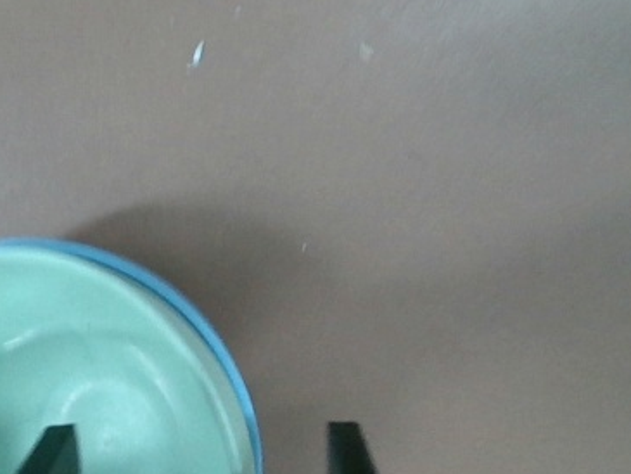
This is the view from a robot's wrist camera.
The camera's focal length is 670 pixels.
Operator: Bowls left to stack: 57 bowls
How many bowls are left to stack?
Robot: There are 57 bowls left to stack.
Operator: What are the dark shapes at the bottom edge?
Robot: The gripper's fingertips
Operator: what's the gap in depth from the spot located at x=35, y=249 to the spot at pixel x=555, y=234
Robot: 7.0 cm
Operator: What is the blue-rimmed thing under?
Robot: The blue-rimmed thing appears to be under the pale green bowl.
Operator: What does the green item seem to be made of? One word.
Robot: Plastic
